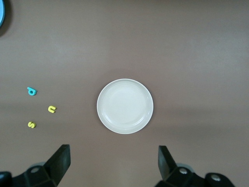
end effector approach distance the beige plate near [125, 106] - 38 centimetres
